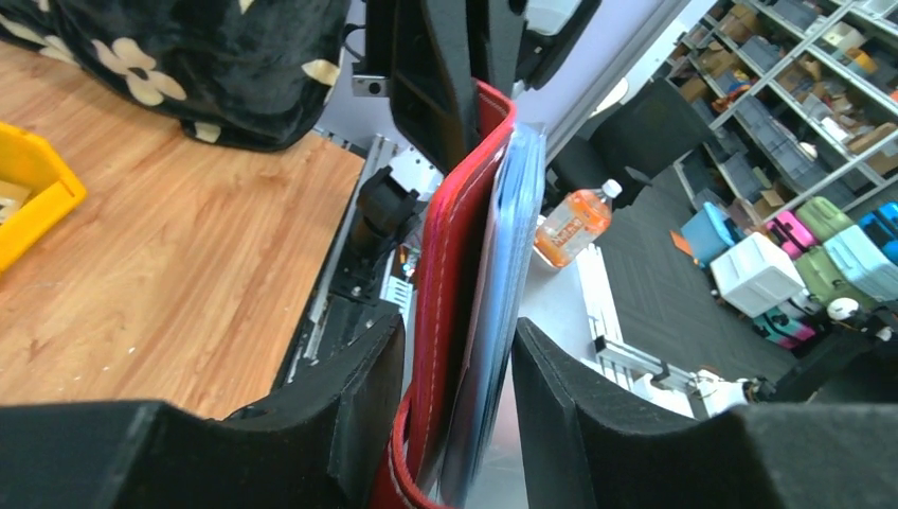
The red cover @ (460, 204) is located 6.3 centimeters from the end effector's fingertips.
